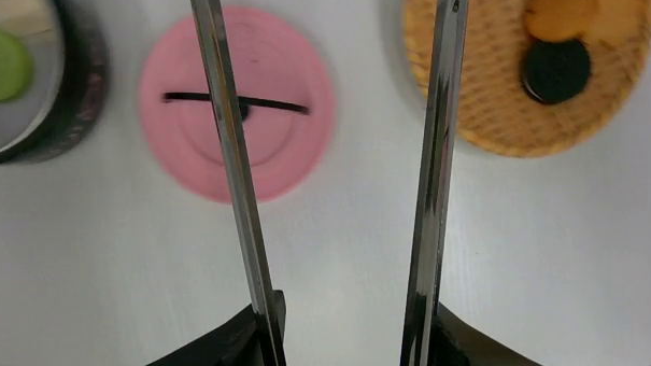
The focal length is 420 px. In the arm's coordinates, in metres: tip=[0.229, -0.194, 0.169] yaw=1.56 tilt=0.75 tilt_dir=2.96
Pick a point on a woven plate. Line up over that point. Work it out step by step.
Woven plate: at (501, 121)
Where the gripper would land: (316, 243)
Offset right in the image: about 0.130 m
Offset up in the image: about 0.084 m
Image right, in the arm's axes = (cos(yaw), sin(yaw)) = (cos(1.56), sin(1.56)) = (0.011, 1.000)
Image up, in the arm's axes = (-sin(yaw), cos(yaw)) = (-1.000, 0.011)
Move = offset right * image right + offset up * image up = 0.130 * (0.011, 1.000) + 0.084 * (-1.000, 0.011) = (-0.083, 0.131) m
New position = tip + move = (0.229, -0.194) + (-0.083, 0.131) = (0.146, -0.063) m
Distance to move = sqrt((-0.083)^2 + 0.131^2) = 0.155 m
Lined up before the move (within 0.02 m)? 0.155 >= 0.02, so no
